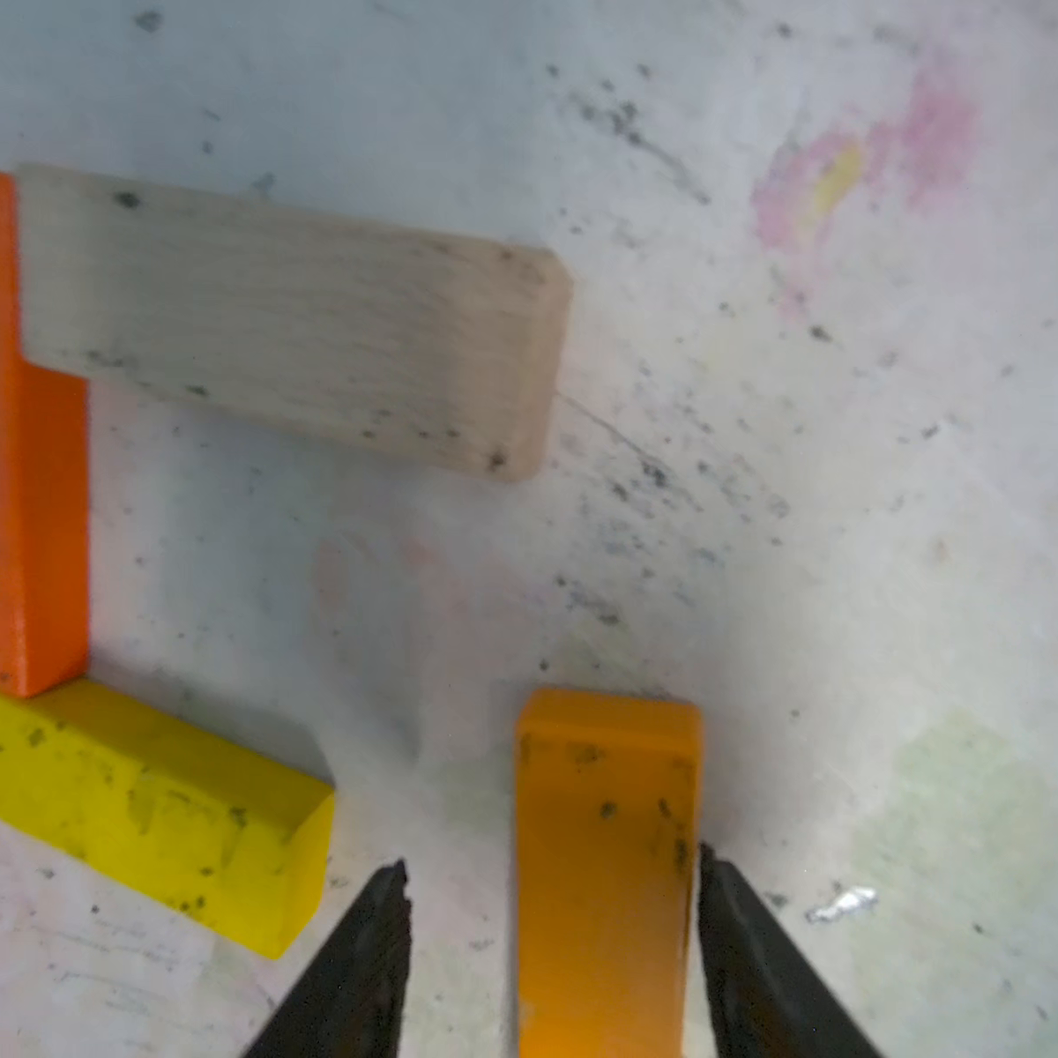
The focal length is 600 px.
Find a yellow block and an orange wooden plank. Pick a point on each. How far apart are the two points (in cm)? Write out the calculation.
Yellow block: pixel (182, 813), depth ≈ 11.1 cm
Orange wooden plank: pixel (611, 755), depth ≈ 8.6 cm
Offset in the image plane ≈ 7.9 cm
Depth offset = 11.1 − 8.6 = 2.5 cm
Straight-line distance = √(offset in the image plane² + depth offset²) = √(7.9² + 2.5²) = 8.3 cm
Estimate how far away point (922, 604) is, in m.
0.08
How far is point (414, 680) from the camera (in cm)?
10.7
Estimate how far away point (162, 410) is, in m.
0.11
